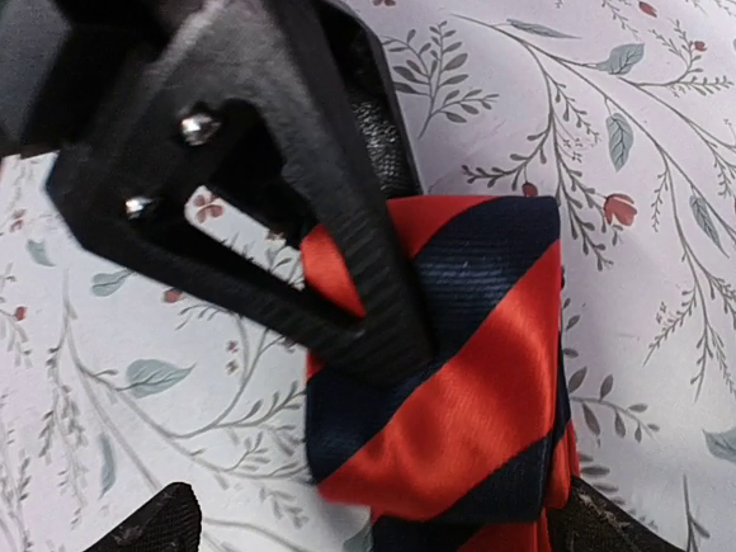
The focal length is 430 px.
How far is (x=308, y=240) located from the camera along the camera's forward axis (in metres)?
0.092

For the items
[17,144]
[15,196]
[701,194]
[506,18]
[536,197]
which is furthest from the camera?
[15,196]

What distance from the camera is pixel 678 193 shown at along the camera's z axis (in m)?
0.118

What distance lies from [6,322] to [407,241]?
20.8cm

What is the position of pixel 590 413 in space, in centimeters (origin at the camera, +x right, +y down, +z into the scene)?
(6.4, 3.9, 11.0)

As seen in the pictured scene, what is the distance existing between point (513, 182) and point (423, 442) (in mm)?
87

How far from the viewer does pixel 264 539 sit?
119 mm

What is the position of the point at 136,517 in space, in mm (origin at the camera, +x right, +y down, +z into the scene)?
(-48, 49, 71)

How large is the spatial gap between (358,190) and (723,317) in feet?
0.406

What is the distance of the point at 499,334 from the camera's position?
0.245ft

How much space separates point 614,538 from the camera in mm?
61

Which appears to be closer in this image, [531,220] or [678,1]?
[531,220]

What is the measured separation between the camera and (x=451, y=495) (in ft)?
0.260

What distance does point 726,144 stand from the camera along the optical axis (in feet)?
0.385

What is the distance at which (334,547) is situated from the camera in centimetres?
11.4

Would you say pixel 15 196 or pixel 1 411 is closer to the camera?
pixel 1 411

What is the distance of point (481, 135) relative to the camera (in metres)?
0.136

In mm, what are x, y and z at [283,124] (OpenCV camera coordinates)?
(-13, -23, 63)

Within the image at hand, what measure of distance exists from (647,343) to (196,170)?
12.7 centimetres

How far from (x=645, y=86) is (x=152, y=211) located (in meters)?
0.165

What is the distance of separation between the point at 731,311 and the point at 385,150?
12.1cm

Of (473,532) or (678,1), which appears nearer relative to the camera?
(473,532)

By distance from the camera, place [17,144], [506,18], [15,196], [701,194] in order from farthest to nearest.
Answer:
1. [15,196]
2. [506,18]
3. [701,194]
4. [17,144]
